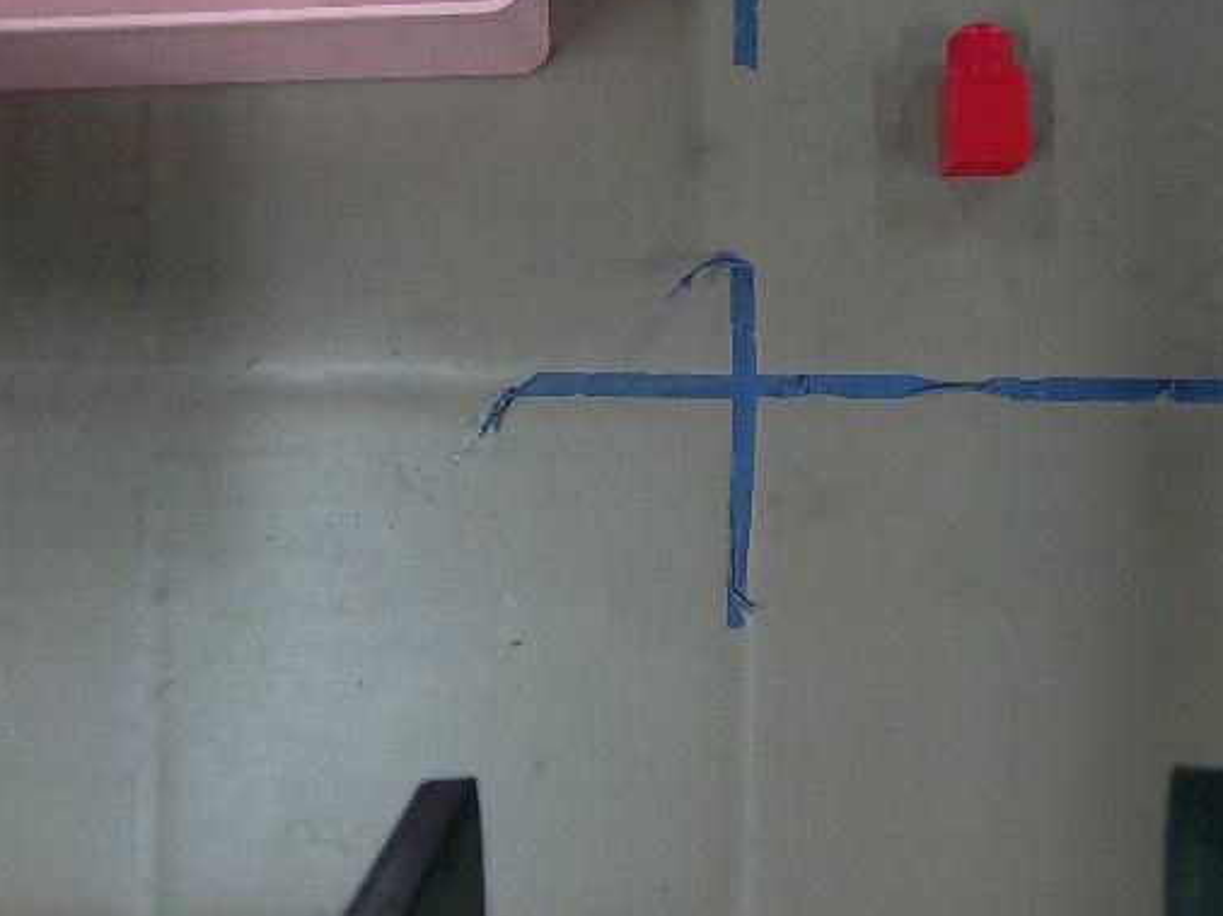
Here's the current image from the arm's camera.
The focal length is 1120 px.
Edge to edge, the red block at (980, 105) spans 3.6 cm.
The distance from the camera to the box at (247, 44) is 40.3 cm.
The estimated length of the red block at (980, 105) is 6.2 cm.
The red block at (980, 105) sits 44.4 cm from the camera.
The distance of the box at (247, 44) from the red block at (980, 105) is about 27.5 cm.
